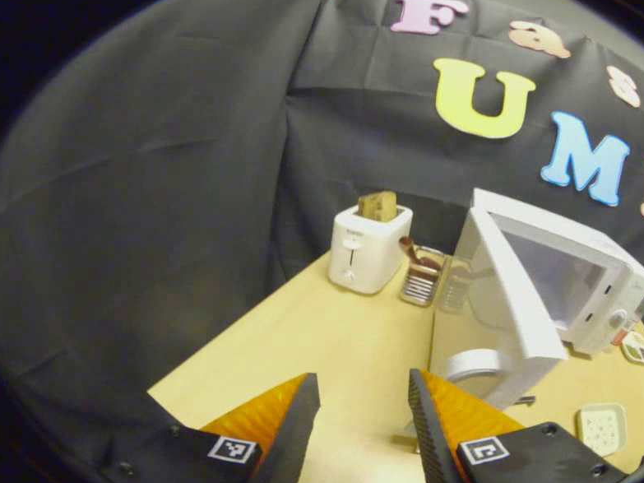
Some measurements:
Query: From the camera, how far is the spot at (482, 238)? A rough figure will do.
Result: 11 in.
Query: Is the separation between the spot at (270, 268) and the camera under 16 in?
Result: No.
Query: I'm wondering how far the spot at (272, 399) is from the spot at (487, 422). A rough figure will do.
Result: 4 in.
Query: The spot at (580, 296) vs the spot at (272, 399): is the first one nearer the camera?
Result: No.
